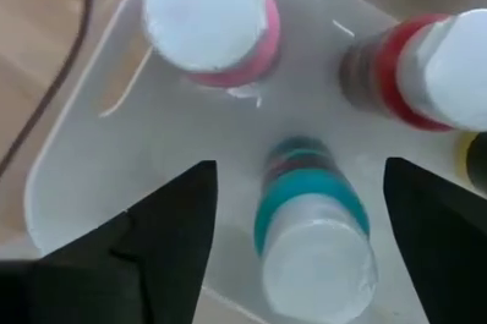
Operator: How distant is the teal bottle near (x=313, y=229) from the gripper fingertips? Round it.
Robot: 2 centimetres
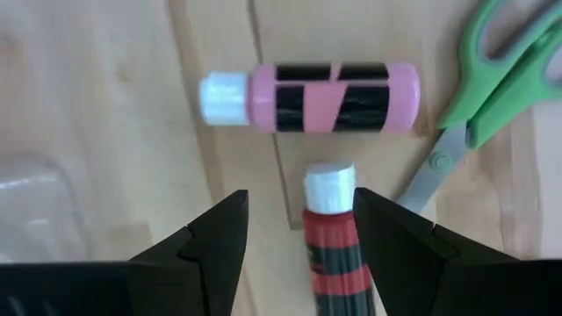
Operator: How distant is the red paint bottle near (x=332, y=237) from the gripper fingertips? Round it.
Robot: 4 centimetres
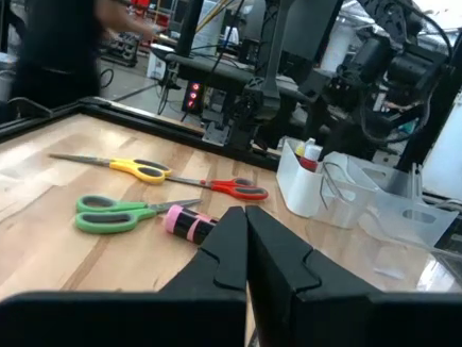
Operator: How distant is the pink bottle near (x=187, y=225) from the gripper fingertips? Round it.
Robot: 30 centimetres
